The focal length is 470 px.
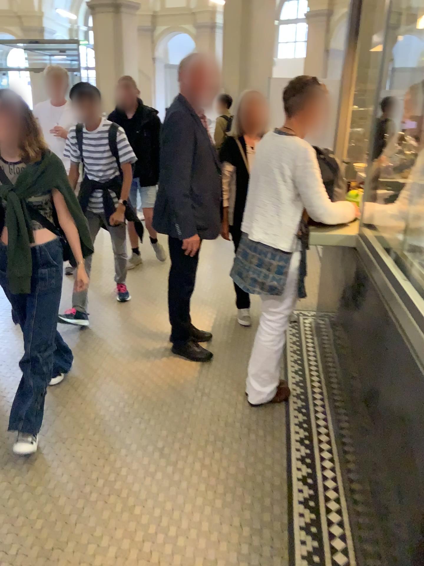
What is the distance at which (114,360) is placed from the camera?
2975mm

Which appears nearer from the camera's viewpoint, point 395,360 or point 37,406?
point 395,360

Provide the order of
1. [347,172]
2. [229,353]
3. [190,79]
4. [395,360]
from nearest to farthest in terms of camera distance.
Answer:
[395,360], [347,172], [190,79], [229,353]

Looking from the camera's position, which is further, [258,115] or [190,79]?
[258,115]

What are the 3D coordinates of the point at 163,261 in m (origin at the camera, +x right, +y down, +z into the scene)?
(-0.49, -0.20, 4.66)

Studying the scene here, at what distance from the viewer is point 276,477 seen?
80.8 inches

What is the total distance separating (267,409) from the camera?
254cm

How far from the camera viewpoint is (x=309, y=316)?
141 inches

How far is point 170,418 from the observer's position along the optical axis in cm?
244

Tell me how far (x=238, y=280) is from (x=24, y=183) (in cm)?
108

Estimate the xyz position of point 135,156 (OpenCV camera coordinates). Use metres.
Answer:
(-0.58, -0.92, 3.48)

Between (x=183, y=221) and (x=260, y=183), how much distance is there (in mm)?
570

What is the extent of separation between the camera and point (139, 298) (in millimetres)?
3891

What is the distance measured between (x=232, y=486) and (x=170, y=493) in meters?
0.26

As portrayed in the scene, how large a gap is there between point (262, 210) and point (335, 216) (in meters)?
0.33

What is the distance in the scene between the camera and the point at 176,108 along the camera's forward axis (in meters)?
2.49

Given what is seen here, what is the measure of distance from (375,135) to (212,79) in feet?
3.51

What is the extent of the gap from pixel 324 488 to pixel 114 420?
3.52 ft

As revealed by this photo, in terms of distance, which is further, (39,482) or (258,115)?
(258,115)

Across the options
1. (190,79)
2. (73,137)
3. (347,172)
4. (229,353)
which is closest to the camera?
(347,172)

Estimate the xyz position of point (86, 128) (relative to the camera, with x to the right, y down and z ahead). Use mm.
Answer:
(-872, -1051, 3234)

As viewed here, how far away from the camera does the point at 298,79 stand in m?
2.04

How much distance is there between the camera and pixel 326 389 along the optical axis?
2701 millimetres
